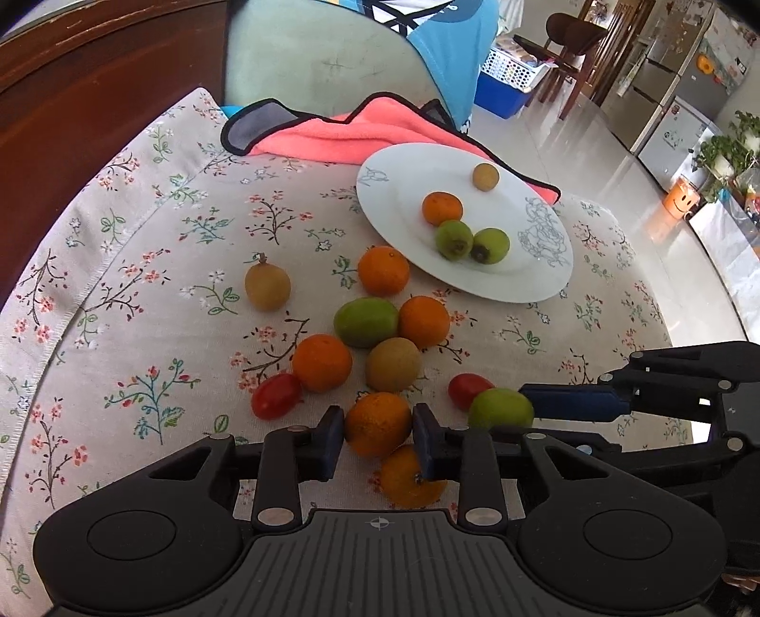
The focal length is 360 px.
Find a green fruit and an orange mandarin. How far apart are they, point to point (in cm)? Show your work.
Green fruit: at (366, 322), depth ≈ 18.9 cm
Orange mandarin: at (378, 430), depth ≈ 14.0 cm
Offset across the image ≈ 4.5 cm
Depth offset = 18.9 − 14.0 = 4.9 cm
Distance = √(offset across the image² + depth offset²) = √(4.5² + 4.9²) = 6.7 cm
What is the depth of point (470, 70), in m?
0.320
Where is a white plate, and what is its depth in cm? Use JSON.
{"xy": [409, 190], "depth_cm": 29.3}
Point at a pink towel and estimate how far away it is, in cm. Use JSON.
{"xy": [333, 138], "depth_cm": 29.6}
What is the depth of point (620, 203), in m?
1.382
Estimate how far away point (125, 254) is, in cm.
20.1
